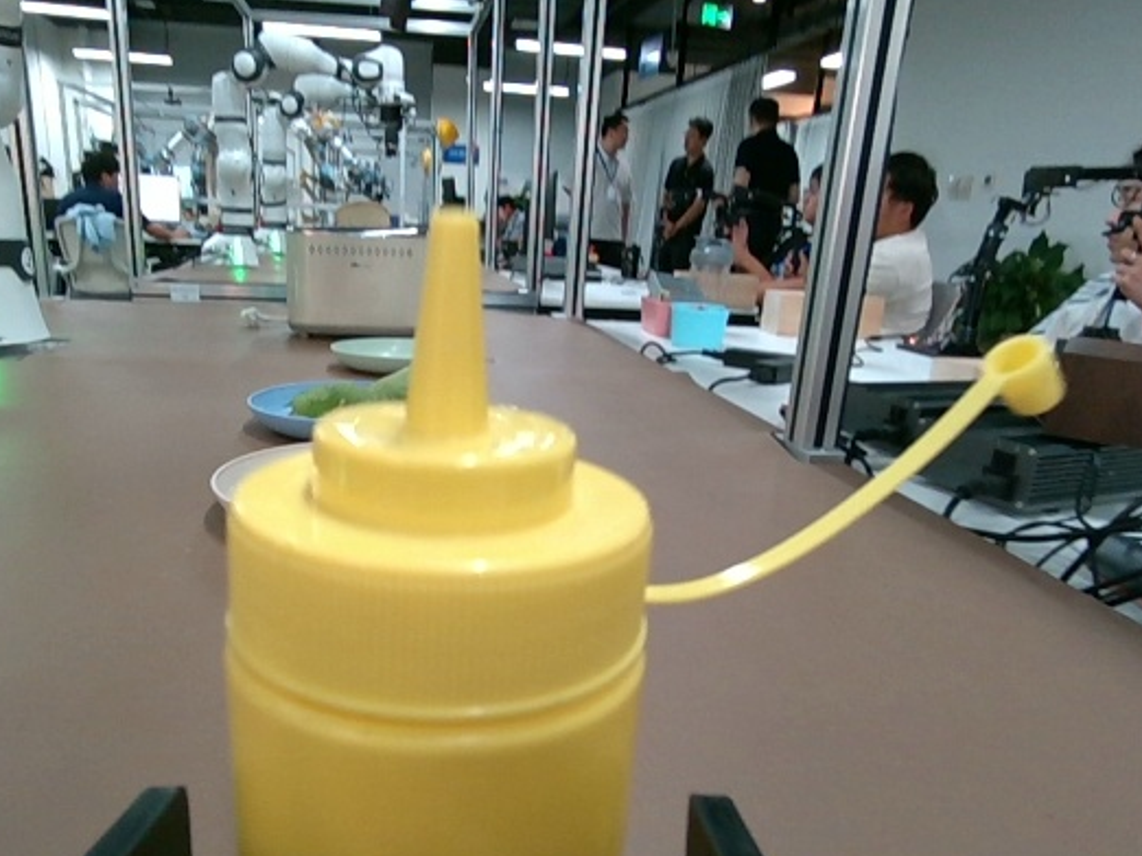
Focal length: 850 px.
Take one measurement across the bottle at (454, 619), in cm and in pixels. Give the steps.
Physical size ≈ 6.1 cm
Endpoints: (231, 616), (644, 623)
Size in pixels = √((644 − 231)² + (623 − 616)²) = 413 px
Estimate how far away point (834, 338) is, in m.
0.795
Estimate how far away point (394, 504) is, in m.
0.115
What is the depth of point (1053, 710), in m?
0.389
